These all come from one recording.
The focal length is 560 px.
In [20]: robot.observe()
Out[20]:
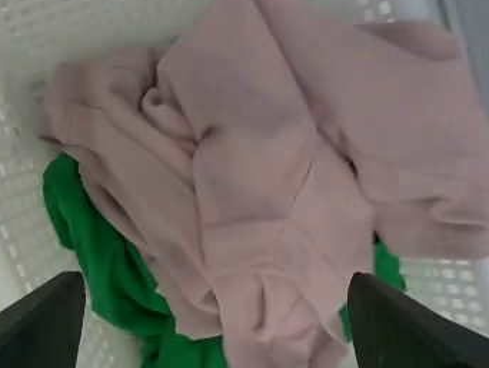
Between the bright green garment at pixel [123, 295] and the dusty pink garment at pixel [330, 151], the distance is 153 mm.
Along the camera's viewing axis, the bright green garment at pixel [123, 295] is 341 mm out.
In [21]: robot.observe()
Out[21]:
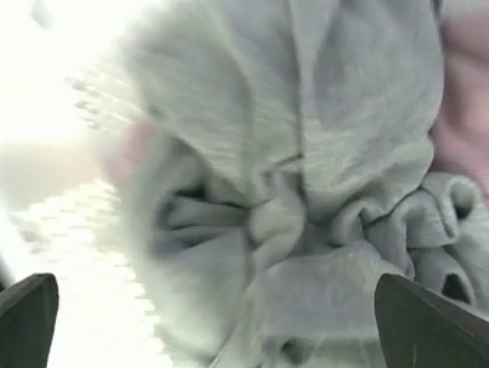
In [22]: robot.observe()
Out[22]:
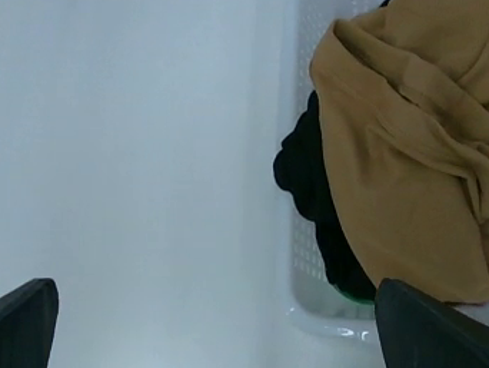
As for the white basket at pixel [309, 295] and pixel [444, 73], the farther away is the white basket at pixel [309, 295].
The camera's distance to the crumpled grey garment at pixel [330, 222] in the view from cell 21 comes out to 226 mm.
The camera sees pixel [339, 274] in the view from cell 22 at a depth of 425 mm.
